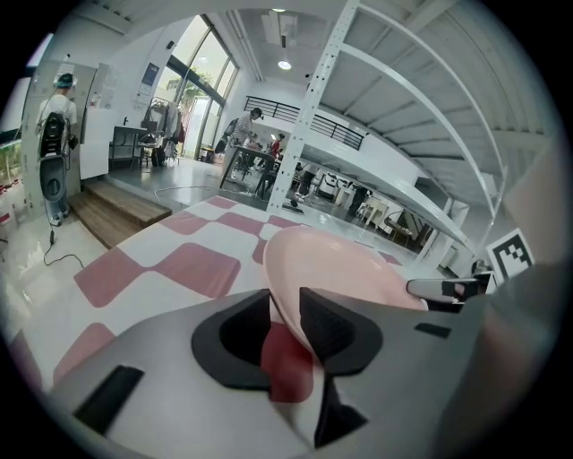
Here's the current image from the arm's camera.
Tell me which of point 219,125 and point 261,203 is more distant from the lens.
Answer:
Point 219,125.
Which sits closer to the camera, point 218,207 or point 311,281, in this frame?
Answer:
Point 311,281 is nearer the lens.
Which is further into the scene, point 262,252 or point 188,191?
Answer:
Point 188,191 is the more distant one.
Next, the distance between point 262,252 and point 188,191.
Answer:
I'd say 1.92m.
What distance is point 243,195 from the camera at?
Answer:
Depth: 2.10m.
